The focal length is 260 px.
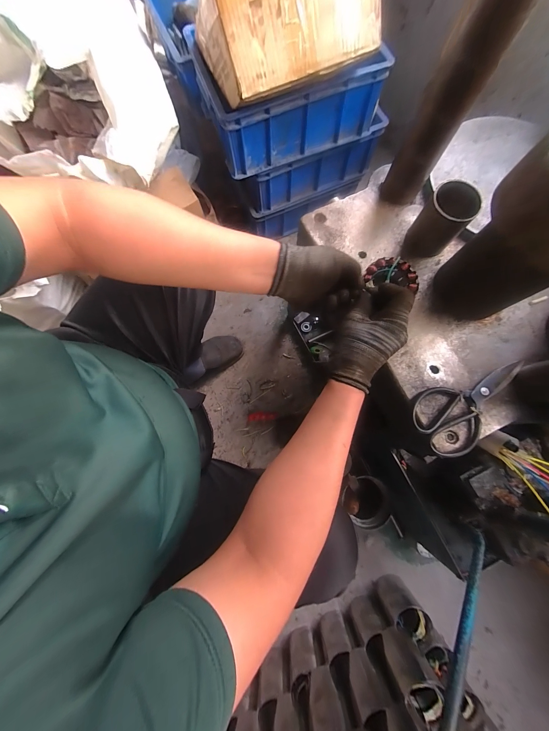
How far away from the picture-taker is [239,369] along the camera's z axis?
865 millimetres

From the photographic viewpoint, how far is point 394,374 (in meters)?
0.410

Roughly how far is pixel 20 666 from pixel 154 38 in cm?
154.2

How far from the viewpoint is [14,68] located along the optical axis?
51.8cm

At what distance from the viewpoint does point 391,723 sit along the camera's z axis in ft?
1.694

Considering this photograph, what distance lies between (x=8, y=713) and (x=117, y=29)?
4.183ft

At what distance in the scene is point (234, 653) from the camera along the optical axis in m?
0.198

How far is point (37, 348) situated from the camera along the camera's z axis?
0.235 metres

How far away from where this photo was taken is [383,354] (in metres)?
0.336

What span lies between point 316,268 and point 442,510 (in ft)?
1.692

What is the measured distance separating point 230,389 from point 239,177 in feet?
1.944

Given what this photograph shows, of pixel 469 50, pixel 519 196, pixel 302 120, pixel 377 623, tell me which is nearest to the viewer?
pixel 519 196

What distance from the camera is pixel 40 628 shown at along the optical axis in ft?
0.482

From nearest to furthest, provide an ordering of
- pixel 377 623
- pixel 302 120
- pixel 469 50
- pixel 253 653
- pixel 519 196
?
pixel 253 653 < pixel 519 196 < pixel 469 50 < pixel 302 120 < pixel 377 623

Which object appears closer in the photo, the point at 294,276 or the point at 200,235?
the point at 200,235

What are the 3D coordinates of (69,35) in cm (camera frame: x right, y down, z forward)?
(-53.1, -85.7, 67.4)

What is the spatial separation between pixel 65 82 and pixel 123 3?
0.488 metres

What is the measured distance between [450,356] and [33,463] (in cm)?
51.8

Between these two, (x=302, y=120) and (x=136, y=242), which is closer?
(x=136, y=242)

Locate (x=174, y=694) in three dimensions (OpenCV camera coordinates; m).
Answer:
(-0.064, 0.210, 0.166)

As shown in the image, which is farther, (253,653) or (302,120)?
(302,120)

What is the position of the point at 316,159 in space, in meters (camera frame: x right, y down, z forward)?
(0.114, -0.560, 0.707)

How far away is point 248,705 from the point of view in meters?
0.610
